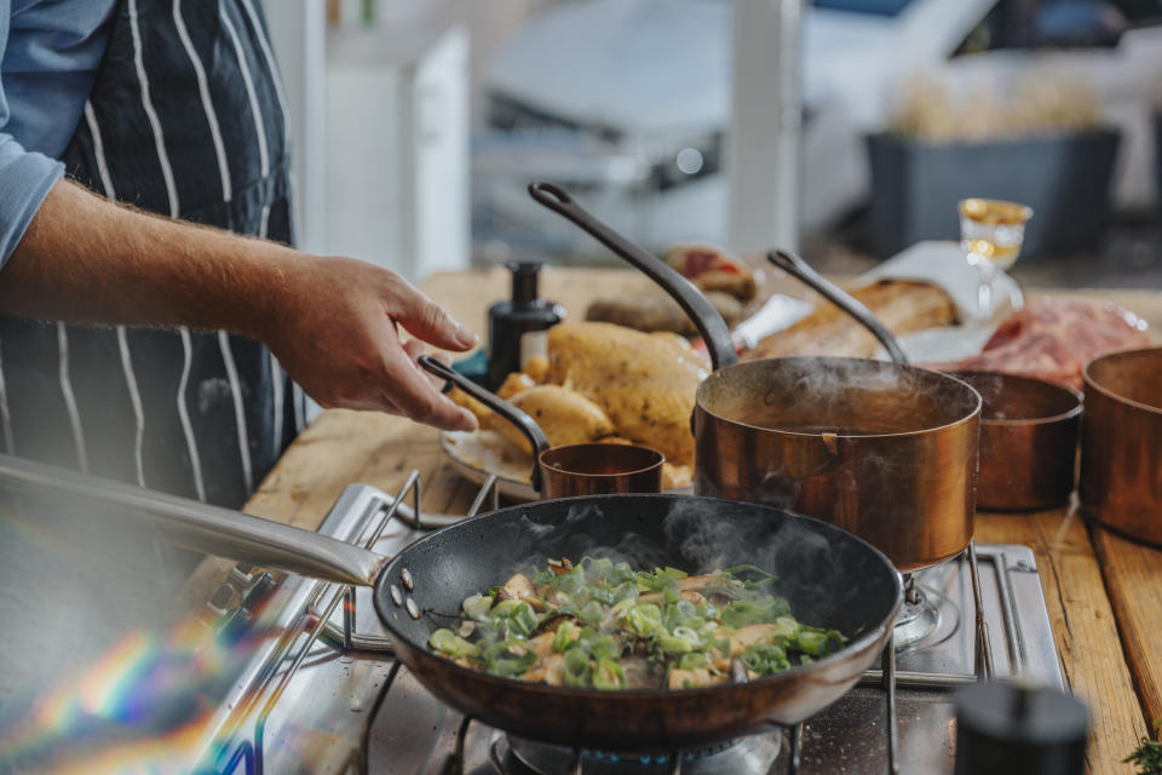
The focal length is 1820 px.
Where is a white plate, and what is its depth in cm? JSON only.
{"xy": [495, 461], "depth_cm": 134.6}
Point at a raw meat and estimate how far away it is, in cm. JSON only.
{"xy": [1056, 338], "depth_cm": 148.7}
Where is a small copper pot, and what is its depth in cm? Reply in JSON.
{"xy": [1025, 441], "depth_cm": 128.5}
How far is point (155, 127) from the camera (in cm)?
140.4
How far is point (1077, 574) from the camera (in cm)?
122.7
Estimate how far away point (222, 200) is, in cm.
145.2
